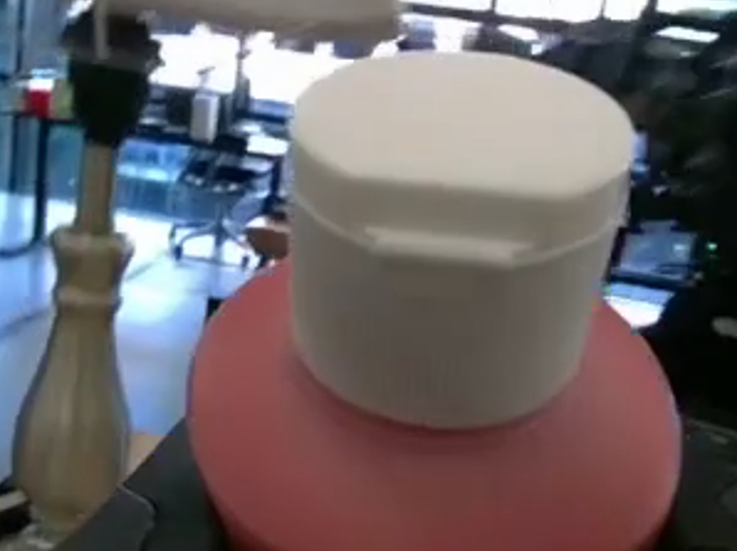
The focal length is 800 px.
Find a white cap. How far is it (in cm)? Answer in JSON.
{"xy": [458, 147], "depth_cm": 6.1}
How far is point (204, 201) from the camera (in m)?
4.18
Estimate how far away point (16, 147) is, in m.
4.23
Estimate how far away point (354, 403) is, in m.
0.07
